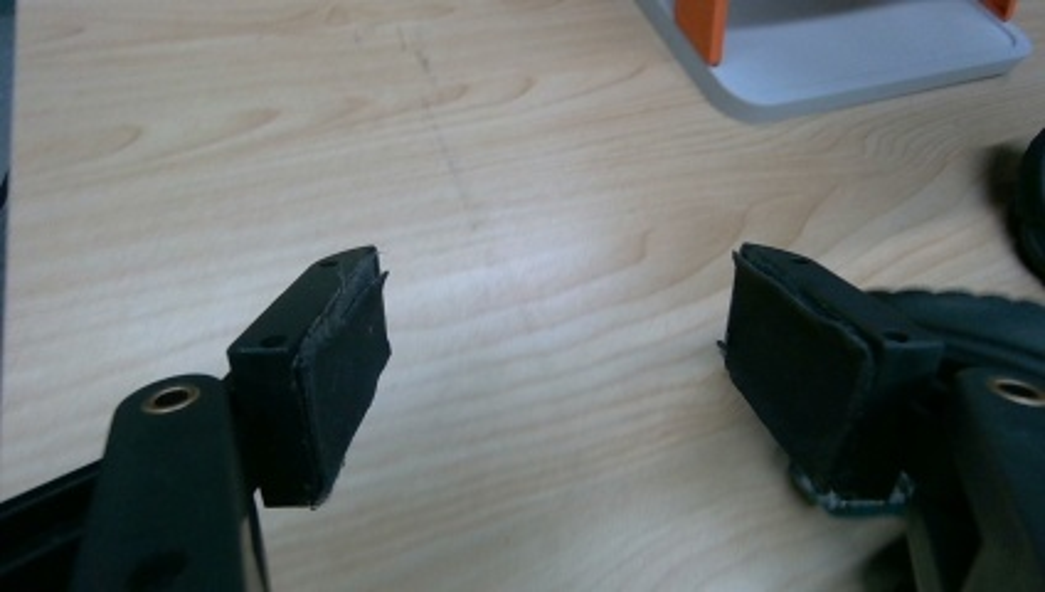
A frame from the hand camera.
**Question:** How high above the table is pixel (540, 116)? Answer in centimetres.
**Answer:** Measured up from the table, pixel (540, 116) is at 0.0cm.

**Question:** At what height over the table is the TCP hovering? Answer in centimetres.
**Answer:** The tool tip's height over the table is 8.3cm.

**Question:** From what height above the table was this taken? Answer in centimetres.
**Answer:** The camera is 17.3cm above the table.

